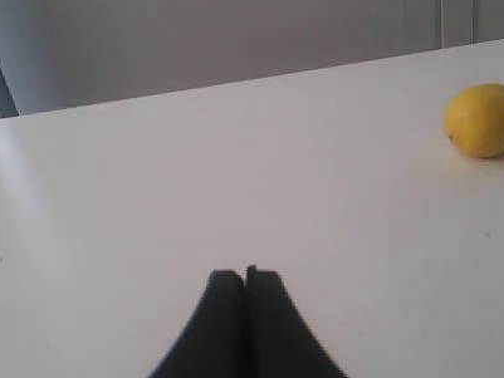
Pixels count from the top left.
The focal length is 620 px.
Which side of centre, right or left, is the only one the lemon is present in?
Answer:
right
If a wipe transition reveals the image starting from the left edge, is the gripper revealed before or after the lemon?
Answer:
before
